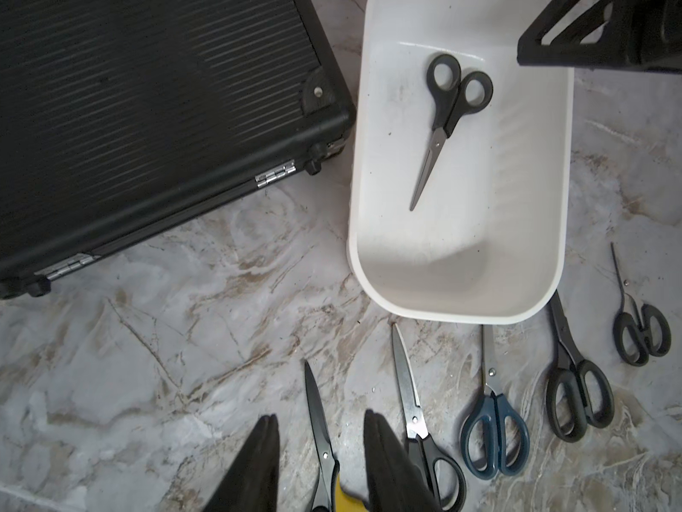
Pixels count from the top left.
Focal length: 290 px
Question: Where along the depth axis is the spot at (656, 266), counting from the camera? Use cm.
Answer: I'd say 31.6 cm.

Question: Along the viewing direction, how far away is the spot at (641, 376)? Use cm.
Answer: Close to 30.7 cm.

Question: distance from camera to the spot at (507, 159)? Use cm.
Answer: The spot at (507, 159) sits about 28.1 cm away.

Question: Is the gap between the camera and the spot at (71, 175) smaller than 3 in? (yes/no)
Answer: no

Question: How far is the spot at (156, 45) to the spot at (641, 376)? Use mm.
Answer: The distance is about 501 mm.

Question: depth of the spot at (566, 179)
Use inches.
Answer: It's 8.8 in away.

